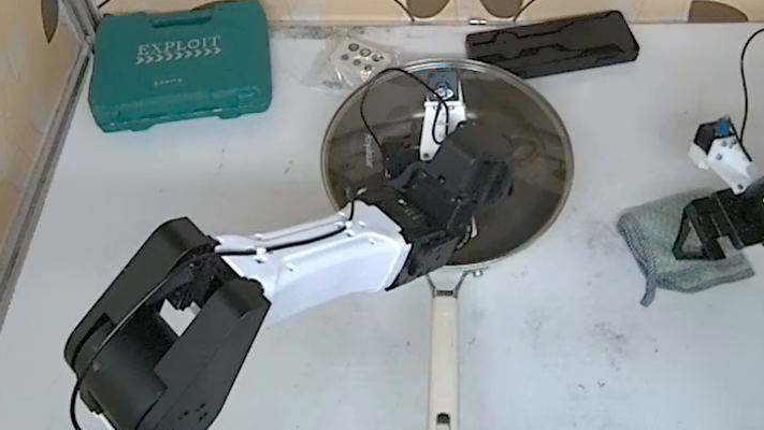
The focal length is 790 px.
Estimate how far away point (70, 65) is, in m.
1.243
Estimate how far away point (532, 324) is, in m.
0.923
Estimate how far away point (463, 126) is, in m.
0.717
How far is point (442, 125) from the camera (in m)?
0.784
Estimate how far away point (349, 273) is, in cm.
59.6
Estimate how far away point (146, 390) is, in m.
0.479
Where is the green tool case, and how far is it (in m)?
(213, 56), 1.125 m
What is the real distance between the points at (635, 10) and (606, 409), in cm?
62.8
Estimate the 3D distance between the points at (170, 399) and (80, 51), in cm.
90.4
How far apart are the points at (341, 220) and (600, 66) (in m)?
0.654
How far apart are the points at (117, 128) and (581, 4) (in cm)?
70.7
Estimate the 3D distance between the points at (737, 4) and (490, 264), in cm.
64.4
